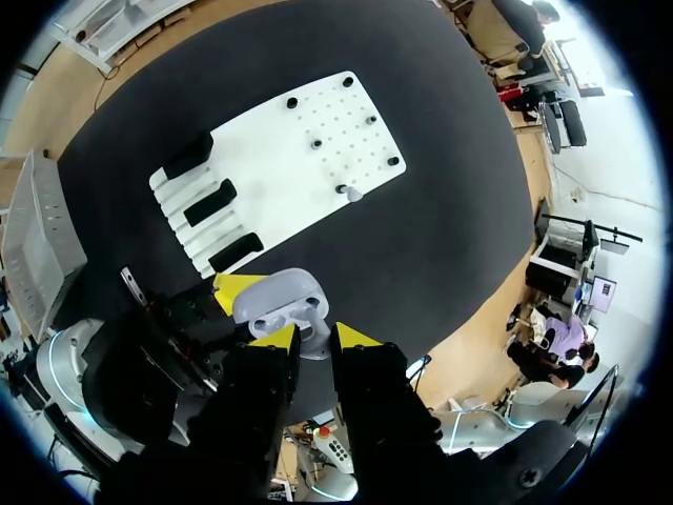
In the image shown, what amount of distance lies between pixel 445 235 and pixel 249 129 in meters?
0.314

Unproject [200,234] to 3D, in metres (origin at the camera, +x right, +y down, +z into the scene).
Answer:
(-0.143, -0.013, 0.231)

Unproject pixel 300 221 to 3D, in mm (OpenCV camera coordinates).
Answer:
(-27, -28, 257)

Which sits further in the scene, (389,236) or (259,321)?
(389,236)

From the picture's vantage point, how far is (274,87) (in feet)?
0.722

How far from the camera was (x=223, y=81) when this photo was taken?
20.3 centimetres

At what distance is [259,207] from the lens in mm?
242

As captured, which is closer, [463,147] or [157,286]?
[157,286]

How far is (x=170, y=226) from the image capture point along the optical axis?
8.87 inches

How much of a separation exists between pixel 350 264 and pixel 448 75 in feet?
1.250

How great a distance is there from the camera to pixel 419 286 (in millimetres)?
322

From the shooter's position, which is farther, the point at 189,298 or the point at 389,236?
the point at 389,236

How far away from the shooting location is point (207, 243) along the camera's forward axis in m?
0.236

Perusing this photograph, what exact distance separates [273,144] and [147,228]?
0.193 meters

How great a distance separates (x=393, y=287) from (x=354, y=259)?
79mm

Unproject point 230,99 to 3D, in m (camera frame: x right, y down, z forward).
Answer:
(-0.113, -0.179, 0.212)

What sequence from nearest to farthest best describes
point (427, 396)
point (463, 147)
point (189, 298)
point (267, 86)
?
point (189, 298)
point (267, 86)
point (463, 147)
point (427, 396)

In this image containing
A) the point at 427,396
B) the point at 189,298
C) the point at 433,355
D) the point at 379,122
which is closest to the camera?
the point at 189,298

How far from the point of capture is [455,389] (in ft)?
5.401

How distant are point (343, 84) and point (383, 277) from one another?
0.876 ft

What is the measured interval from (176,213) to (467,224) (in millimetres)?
431

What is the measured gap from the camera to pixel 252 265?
25.9 cm

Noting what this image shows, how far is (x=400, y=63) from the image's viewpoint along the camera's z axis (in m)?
0.243
